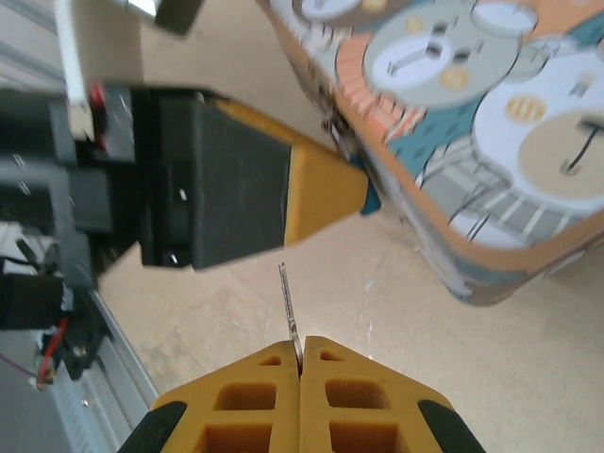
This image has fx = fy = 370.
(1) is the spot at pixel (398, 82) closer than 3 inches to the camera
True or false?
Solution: False.
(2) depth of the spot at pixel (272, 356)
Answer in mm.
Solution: 83 millimeters.
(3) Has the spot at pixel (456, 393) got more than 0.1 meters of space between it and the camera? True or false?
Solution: True.
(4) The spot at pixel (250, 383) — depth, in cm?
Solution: 7.2 centimeters.
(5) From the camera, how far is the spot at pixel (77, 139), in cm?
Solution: 10.9 centimeters.
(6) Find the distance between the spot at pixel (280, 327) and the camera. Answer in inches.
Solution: 9.8 inches.
